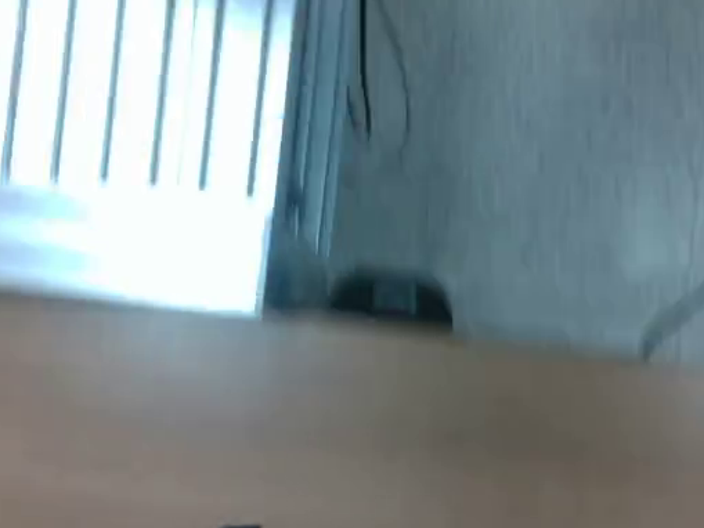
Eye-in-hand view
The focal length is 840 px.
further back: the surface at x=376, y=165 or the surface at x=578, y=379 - The surface at x=376, y=165
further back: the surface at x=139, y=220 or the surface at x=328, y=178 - The surface at x=328, y=178
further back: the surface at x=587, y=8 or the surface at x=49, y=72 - The surface at x=587, y=8
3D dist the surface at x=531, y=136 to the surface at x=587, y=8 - 0.22 m
